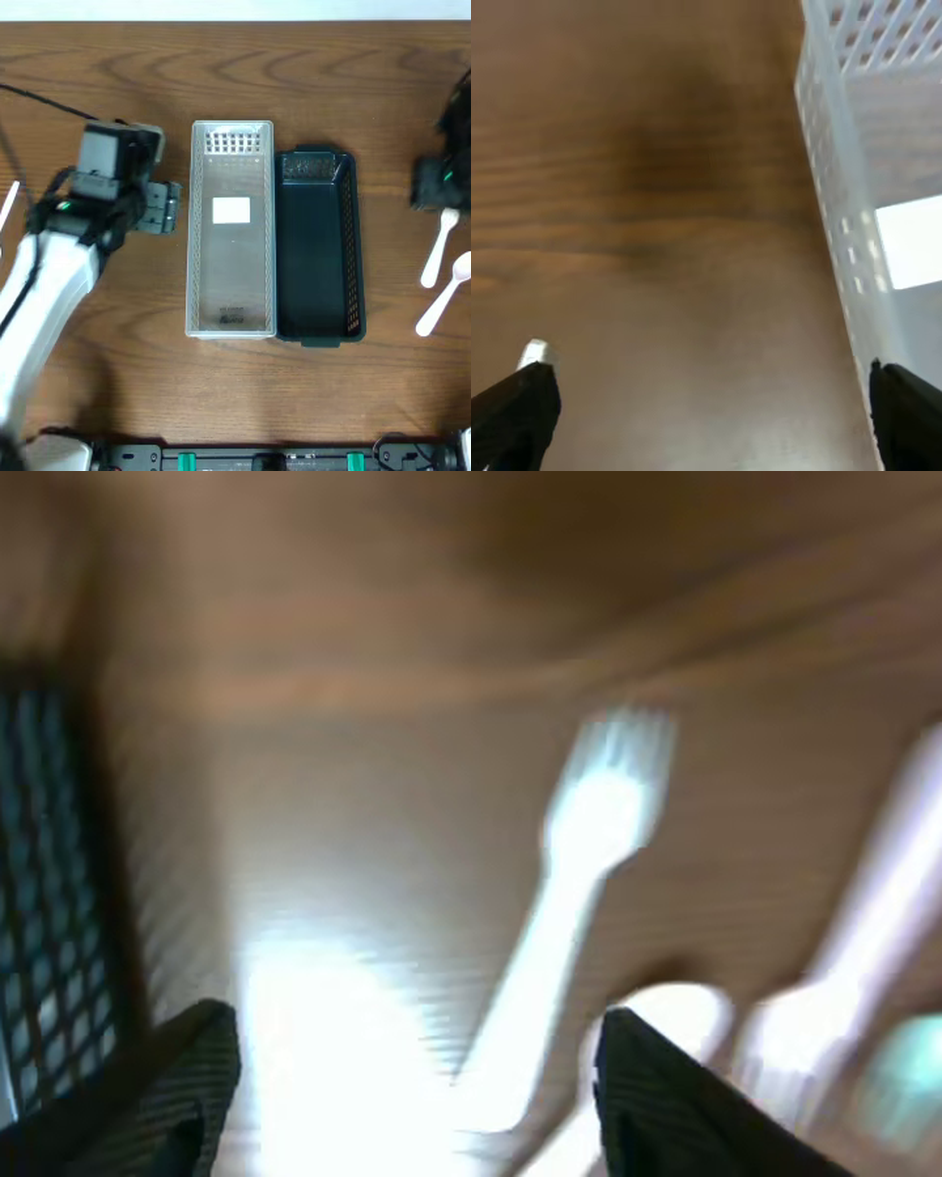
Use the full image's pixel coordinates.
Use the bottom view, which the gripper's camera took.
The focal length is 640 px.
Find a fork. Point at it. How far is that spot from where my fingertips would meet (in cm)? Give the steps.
Where the fingertips would meet: pixel (410, 1054), depth ≈ 9.5 cm
Fork: pixel (595, 853), depth ≈ 22.7 cm
Ahead = object depth - fingertip depth = 22.7 - 9.5 = 13.2 cm
Right of the fingertips ≈ 6.6 cm
Down from the fingertips ≈ -2.3 cm
Total distance = √(ahead² + right² + down²) = √(13.2² + 6.6² + (-2.3)²) = 14.9 cm
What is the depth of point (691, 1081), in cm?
7.2
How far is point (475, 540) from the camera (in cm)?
21.4
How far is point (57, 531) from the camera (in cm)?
21.9
